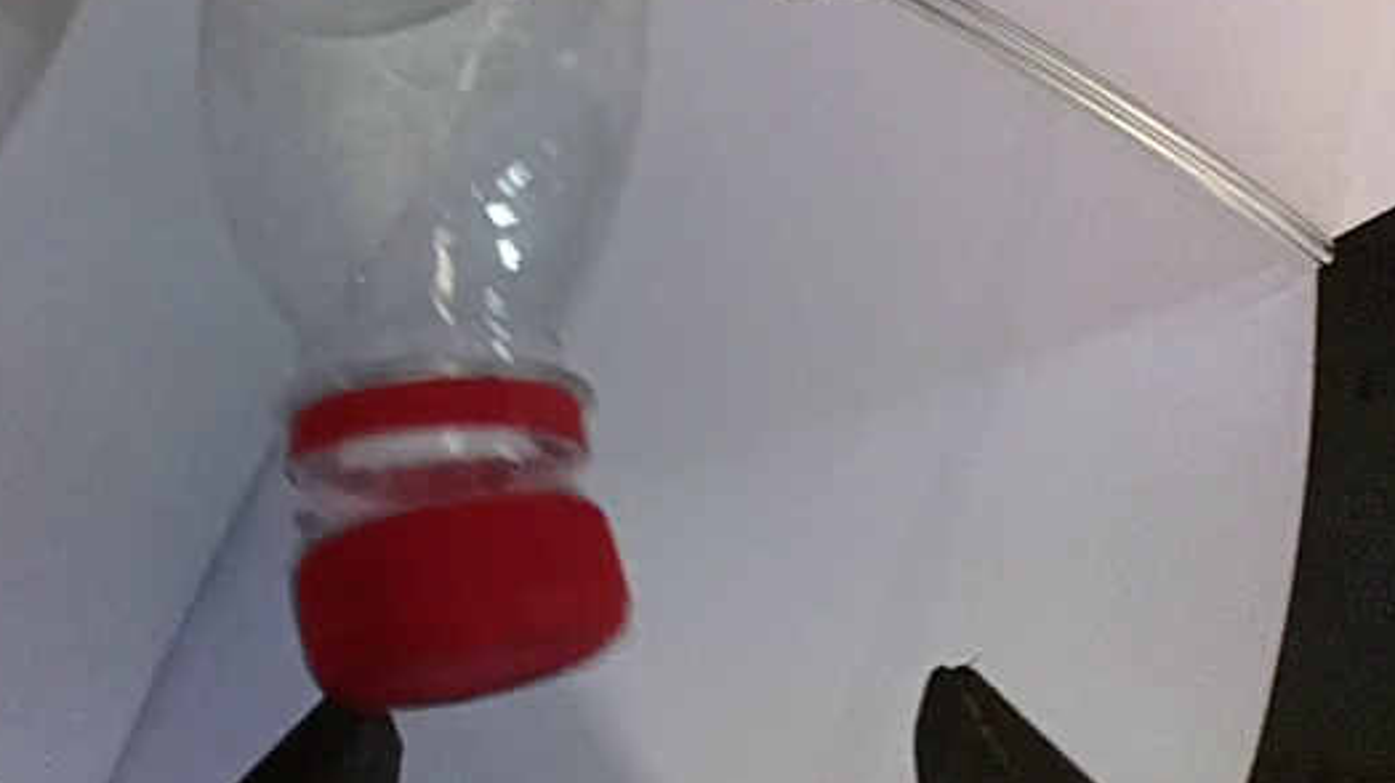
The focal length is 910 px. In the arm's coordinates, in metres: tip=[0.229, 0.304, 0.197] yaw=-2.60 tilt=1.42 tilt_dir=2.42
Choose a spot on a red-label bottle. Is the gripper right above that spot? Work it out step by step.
Red-label bottle: pixel (432, 22)
Going straight down, the gripper lands: left of the image
Gap right in the image ≈ 0.060 m
Gap up in the image ≈ 0.003 m
Image right, in the arm's axes = (cos(yaw), sin(yaw)) = (cos(-2.60), sin(-2.60)) = (-0.857, -0.516)
Image up, in the arm's axes = (-sin(yaw), cos(yaw)) = (0.516, -0.857)
Move = gap right * image right + gap up * image up = 0.060 * (-0.857, -0.516) + 0.003 * (0.516, -0.857) = (-0.050, -0.034) m
New position = tip + move = (0.229, 0.304) + (-0.050, -0.034) = (0.179, 0.270) m
Length of the move = sqrt((-0.050)^2 + (-0.034)^2) = 0.060 m
Lined up (within 0.02 m)? 0.060 >= 0.02, so no
